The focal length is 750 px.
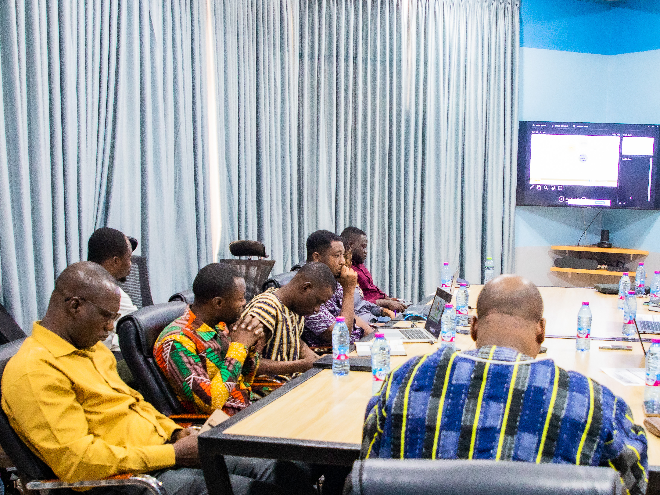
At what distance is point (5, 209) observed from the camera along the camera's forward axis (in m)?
3.70

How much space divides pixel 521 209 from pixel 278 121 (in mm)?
2482

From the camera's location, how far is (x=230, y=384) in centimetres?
270

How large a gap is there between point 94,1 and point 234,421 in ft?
9.68

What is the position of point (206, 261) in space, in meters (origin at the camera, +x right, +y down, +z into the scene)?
(-0.81, 0.10, 5.16)

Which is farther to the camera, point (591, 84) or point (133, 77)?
point (591, 84)

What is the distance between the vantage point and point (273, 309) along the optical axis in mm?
3171

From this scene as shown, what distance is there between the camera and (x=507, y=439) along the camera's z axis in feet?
4.14

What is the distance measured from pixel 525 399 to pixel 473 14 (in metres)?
5.95

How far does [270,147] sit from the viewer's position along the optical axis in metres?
5.83

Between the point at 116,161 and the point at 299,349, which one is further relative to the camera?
the point at 116,161

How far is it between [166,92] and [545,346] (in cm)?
288

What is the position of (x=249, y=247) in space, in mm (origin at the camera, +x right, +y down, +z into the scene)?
(-529, 7, 5141)

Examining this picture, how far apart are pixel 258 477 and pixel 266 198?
3.57 metres

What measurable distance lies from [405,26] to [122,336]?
4656 millimetres

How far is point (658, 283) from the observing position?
5.07 metres

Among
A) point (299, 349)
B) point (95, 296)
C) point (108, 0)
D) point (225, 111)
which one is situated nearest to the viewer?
point (95, 296)

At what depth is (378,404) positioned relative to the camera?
1.41 meters

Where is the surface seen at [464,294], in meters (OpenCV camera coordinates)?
(0.77, 0.27, 4.18)

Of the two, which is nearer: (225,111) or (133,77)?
(133,77)

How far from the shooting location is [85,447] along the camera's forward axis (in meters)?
2.01

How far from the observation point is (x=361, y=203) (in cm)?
643

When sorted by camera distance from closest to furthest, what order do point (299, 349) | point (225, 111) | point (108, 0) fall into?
1. point (299, 349)
2. point (108, 0)
3. point (225, 111)
